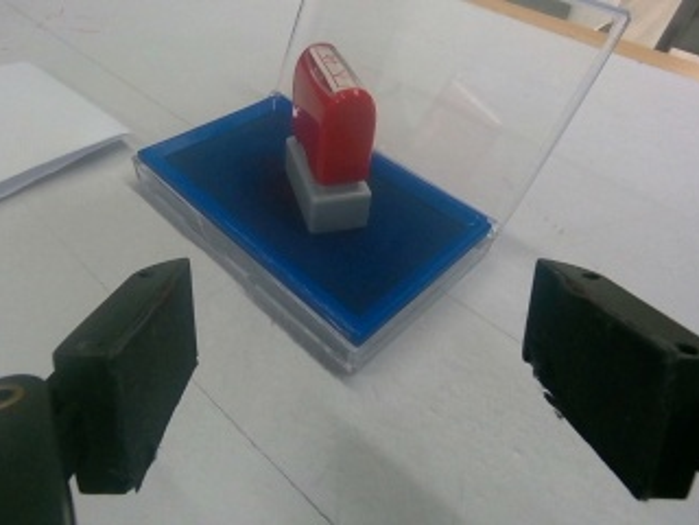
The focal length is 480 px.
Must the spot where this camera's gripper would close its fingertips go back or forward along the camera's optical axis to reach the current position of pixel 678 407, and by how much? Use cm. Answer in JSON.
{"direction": "back", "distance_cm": 4.4}

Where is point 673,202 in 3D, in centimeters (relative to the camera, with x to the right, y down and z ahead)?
(16.4, -3.1, 25.1)

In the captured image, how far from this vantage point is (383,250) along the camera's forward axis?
18.1 centimetres

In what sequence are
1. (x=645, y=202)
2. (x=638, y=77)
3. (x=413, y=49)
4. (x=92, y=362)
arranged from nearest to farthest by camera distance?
(x=92, y=362), (x=413, y=49), (x=645, y=202), (x=638, y=77)

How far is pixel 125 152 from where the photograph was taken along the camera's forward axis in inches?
9.01

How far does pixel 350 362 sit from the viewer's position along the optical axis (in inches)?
6.22

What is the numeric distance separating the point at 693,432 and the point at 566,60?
0.493 ft

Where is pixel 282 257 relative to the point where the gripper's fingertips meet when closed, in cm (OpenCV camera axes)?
(-2.6, -0.8, 5.9)

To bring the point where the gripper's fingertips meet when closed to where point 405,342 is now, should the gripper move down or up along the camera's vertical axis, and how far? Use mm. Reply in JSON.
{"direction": "down", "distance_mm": 22}

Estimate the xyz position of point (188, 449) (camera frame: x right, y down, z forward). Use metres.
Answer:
(-0.048, 0.055, 0.137)

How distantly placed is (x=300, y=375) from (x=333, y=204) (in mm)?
63

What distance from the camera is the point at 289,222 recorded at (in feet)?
0.609

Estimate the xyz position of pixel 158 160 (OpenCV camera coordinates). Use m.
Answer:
(-0.083, -0.044, 0.201)

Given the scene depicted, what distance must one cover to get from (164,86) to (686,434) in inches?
11.41

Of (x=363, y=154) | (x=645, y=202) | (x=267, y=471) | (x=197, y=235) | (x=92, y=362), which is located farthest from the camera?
(x=645, y=202)

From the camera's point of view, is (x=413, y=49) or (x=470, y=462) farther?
(x=413, y=49)

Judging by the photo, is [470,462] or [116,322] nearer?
[116,322]

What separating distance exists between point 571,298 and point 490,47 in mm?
144

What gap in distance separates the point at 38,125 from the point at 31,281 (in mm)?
96

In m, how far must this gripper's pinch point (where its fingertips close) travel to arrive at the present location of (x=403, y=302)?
0.056

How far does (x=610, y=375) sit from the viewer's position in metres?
0.078

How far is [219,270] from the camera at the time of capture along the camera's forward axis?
0.609 ft

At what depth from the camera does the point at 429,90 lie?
0.709ft

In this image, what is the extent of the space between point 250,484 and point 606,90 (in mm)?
335

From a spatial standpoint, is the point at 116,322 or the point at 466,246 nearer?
the point at 116,322

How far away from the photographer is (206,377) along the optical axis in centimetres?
15.4

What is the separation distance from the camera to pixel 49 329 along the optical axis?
15.8cm
